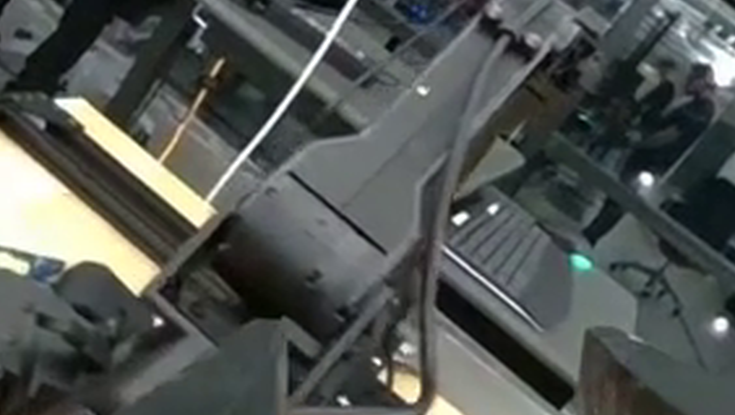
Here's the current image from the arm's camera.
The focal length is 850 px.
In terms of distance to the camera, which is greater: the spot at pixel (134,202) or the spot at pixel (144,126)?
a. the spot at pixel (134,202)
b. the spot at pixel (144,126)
b
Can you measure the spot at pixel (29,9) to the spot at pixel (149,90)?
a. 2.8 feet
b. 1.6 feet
a
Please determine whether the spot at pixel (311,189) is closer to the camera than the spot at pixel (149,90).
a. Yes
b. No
a
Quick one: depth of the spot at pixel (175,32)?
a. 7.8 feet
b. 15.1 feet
a
